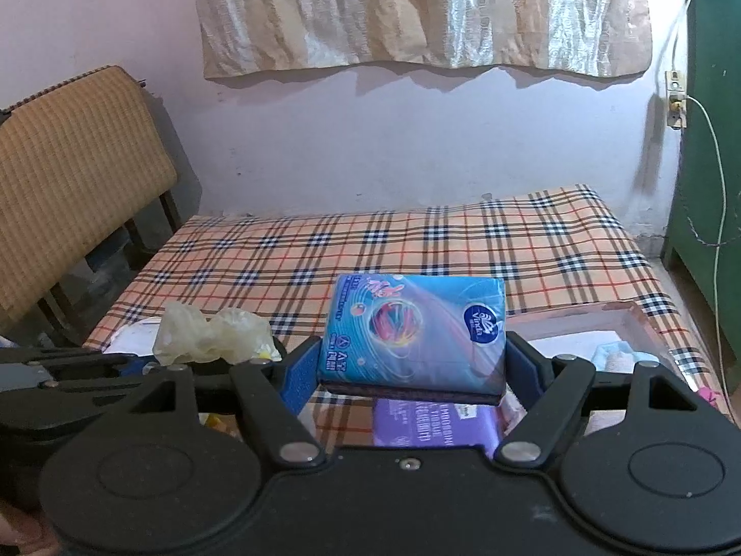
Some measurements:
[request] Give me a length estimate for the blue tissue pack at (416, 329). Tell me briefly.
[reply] Estimated 64 millimetres.
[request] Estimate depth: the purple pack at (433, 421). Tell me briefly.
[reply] 262 millimetres or so.
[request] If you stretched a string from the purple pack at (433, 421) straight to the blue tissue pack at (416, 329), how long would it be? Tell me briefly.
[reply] Roughly 167 millimetres in a straight line.
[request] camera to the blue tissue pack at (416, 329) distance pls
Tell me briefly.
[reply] About 129 millimetres.
